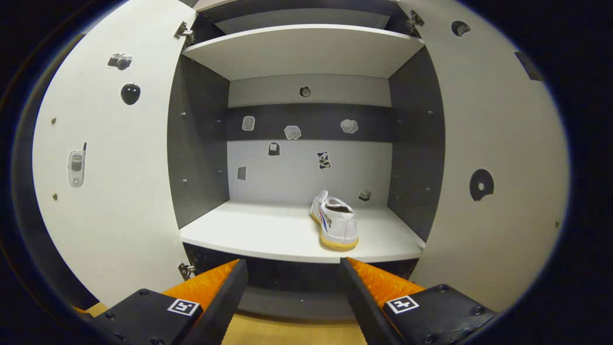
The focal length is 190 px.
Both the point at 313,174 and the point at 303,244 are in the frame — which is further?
the point at 313,174

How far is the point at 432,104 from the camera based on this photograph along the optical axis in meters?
0.265

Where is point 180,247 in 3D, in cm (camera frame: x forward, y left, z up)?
(28.0, 24.8, -16.8)

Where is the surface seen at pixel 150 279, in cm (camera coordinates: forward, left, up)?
(17.3, 25.6, -20.3)

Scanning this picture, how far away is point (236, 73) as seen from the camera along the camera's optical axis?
44.8 cm

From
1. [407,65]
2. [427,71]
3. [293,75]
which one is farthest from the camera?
[293,75]

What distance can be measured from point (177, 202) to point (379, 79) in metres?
0.647

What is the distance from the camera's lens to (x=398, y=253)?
10.10 inches

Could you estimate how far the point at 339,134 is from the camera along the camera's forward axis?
0.515 meters

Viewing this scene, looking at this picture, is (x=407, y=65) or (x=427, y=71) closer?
(x=427, y=71)

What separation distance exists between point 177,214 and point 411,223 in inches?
19.51

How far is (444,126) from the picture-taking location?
23.8 centimetres

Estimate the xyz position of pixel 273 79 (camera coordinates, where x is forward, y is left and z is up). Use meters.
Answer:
(0.503, 0.094, 0.326)

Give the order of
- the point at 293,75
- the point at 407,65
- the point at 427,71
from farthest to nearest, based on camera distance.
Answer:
the point at 293,75
the point at 407,65
the point at 427,71

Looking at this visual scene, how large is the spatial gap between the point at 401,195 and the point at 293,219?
11.04 inches

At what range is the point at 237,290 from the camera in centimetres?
9.8

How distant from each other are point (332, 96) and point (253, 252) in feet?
1.608

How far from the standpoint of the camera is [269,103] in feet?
1.690

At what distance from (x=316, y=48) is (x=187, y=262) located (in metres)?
0.597

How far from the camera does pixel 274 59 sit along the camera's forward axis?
385 mm

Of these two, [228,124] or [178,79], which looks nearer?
[178,79]

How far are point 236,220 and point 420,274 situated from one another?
407 mm

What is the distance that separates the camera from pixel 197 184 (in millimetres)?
385
